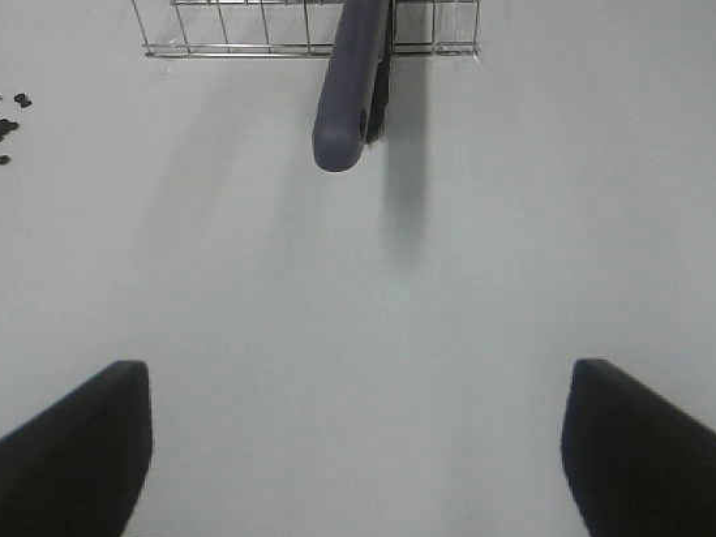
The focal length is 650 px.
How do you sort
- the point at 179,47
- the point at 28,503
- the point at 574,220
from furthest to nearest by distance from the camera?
the point at 179,47, the point at 574,220, the point at 28,503

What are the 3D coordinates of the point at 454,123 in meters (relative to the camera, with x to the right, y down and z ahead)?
(0.078, -0.117, 0.519)

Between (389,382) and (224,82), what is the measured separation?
0.311 metres

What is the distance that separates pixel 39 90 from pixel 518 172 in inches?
16.17

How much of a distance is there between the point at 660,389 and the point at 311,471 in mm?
209

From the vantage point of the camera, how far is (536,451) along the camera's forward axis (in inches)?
14.73

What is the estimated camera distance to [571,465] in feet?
0.391

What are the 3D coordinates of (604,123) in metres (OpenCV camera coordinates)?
(0.193, -0.114, 0.510)

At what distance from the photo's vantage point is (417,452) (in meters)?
0.377

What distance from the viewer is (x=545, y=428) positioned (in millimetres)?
381

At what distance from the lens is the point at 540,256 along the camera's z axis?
1.457 feet

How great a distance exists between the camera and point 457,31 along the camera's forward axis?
22.97 inches

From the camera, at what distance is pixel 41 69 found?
0.578 m

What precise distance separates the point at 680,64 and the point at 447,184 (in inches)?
9.31

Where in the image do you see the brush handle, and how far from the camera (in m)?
(355, 78), 0.368 m

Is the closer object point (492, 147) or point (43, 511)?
point (43, 511)

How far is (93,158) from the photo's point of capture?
51.5 centimetres

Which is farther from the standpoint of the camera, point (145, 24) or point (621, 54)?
point (145, 24)
